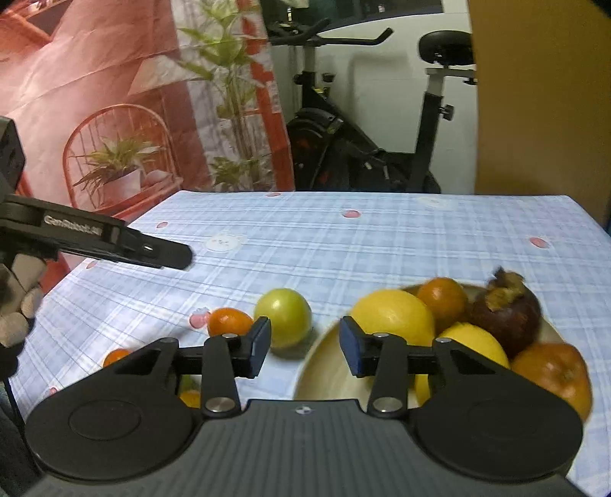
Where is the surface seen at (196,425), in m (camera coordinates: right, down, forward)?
(-0.023, 0.037, 0.051)

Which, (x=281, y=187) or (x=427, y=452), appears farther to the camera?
(x=281, y=187)

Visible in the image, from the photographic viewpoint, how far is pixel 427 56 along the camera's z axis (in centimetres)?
61.1

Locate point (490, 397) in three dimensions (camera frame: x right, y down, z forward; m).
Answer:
(0.045, 0.034, 0.052)

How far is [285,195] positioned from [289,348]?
0.336m

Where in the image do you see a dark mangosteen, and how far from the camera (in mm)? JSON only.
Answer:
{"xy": [504, 310], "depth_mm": 149}

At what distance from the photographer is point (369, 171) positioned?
1118 mm

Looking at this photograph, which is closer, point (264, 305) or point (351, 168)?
point (264, 305)

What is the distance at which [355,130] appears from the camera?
1041mm

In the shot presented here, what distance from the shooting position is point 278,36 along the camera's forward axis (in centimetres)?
95.0

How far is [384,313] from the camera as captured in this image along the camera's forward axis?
17.1 cm

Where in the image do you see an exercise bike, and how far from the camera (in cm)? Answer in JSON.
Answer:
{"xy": [366, 153], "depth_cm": 83.4}

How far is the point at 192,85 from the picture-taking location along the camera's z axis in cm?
84.3

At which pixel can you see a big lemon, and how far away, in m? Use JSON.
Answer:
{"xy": [393, 317], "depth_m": 0.166}

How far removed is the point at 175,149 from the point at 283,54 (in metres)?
0.944

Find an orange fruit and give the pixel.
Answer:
(553,375)

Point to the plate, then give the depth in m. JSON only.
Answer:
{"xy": [324, 375], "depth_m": 0.181}

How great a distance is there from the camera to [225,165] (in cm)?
105.6

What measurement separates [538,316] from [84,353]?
42.4cm

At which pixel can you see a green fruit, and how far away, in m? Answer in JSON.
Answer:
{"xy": [284, 317], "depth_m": 0.202}

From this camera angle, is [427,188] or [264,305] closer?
[264,305]

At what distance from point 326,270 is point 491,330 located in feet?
0.606

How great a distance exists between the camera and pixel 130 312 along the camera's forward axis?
0.961ft
